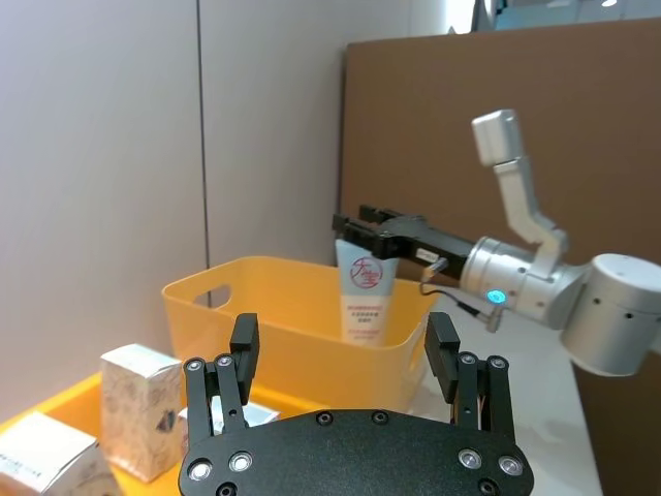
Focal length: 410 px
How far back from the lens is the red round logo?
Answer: The depth is 489 millimeters.
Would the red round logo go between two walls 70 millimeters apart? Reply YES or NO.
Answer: YES.
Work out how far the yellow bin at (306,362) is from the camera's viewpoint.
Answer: Looks like 390 millimeters.
